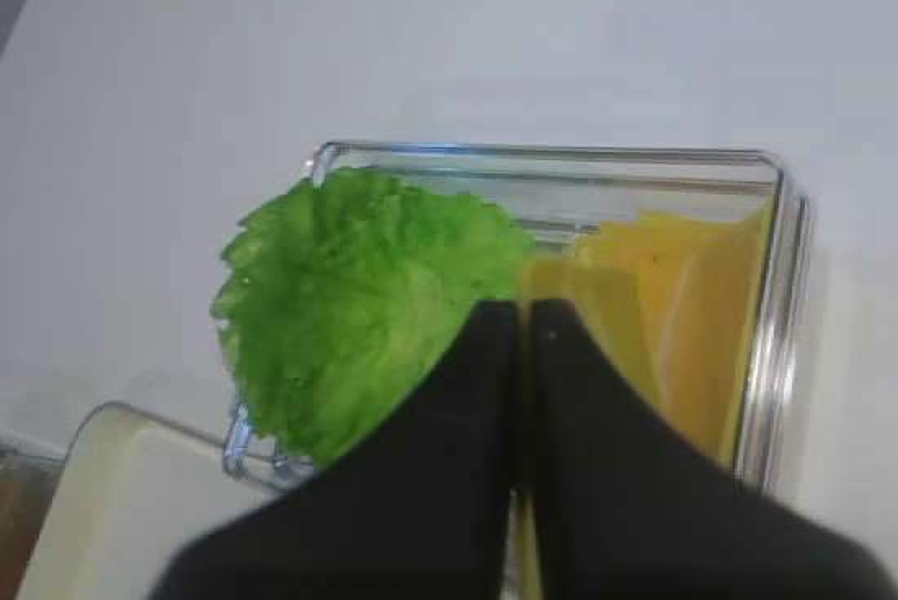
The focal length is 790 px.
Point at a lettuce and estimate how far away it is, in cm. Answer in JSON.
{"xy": [361, 270], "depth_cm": 32.2}
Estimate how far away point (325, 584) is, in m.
0.05
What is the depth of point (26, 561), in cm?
41.9
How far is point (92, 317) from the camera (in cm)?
50.4
